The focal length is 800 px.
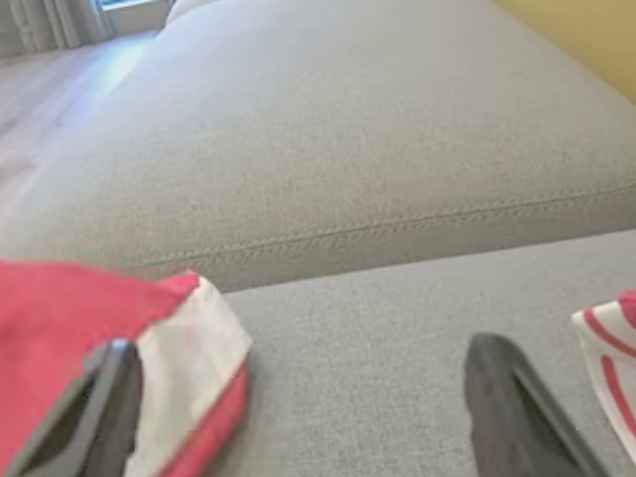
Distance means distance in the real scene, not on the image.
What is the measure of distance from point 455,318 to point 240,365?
0.098 m

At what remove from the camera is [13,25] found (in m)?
3.558

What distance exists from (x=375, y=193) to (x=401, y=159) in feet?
0.132

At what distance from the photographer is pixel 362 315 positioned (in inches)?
13.89

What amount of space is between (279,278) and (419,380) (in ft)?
0.865

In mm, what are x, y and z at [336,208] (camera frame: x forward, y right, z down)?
(559, 13, -20)

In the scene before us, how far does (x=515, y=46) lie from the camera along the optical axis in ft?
2.730

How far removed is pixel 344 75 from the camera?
774 millimetres

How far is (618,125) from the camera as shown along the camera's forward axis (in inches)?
23.91

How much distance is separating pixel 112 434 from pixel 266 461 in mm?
178

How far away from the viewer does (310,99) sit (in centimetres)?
71.5

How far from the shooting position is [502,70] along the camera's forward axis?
2.412ft

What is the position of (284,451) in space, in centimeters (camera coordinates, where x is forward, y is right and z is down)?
(26.4, -1.1, 7.2)

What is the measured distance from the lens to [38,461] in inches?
3.32

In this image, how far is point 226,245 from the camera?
555mm

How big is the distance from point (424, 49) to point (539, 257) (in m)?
0.495

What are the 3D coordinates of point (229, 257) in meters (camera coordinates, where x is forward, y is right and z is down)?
(0.551, -0.061, 0.014)
